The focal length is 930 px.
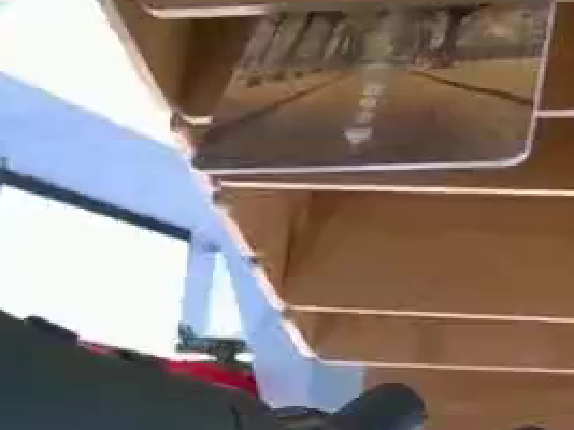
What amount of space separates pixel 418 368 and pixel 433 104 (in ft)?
0.48

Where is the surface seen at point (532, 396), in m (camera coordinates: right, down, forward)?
(0.072, 0.054, 0.267)

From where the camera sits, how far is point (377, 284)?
0.25m

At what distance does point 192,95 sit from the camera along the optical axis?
20.3 centimetres

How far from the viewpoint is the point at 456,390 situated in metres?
0.27

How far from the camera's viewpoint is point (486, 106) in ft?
0.46

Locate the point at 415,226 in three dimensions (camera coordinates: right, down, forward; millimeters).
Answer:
(35, 3, 252)

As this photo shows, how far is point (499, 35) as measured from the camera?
14.9 cm

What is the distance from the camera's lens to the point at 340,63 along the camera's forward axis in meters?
0.16

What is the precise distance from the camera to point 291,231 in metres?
0.26

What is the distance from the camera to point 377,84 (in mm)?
151

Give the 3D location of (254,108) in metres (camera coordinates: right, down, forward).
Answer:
(-0.004, -0.017, 0.158)

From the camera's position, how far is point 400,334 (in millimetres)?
271
